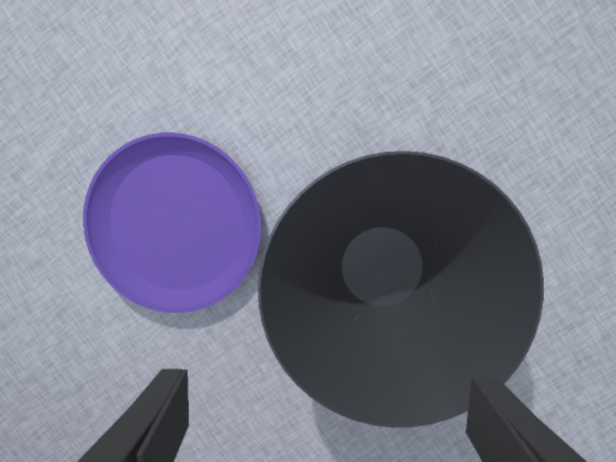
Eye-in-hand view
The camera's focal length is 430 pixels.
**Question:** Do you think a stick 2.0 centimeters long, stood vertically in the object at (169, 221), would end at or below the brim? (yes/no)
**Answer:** no

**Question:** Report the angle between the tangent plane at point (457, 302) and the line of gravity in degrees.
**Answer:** 32

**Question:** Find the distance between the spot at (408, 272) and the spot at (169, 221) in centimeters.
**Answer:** 18.6

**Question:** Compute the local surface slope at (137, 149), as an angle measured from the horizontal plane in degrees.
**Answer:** 41

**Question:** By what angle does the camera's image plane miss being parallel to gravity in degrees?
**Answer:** 83

